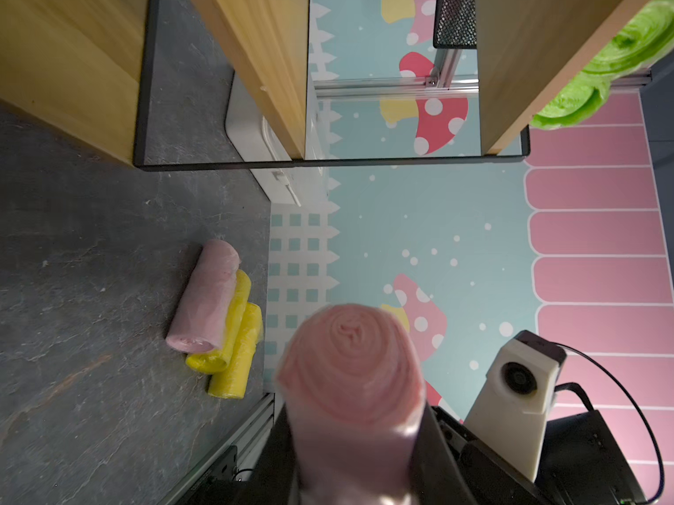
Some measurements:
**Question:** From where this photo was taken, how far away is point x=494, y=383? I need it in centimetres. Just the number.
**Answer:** 20.1

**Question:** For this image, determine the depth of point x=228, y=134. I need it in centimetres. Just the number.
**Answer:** 47.5

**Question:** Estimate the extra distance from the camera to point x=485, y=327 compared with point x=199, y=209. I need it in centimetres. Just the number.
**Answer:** 26.5

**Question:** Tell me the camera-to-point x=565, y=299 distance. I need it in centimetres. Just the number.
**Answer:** 65.5

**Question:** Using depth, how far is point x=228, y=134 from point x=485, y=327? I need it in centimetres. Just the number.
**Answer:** 64.3

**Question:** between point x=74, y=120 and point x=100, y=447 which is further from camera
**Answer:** point x=100, y=447

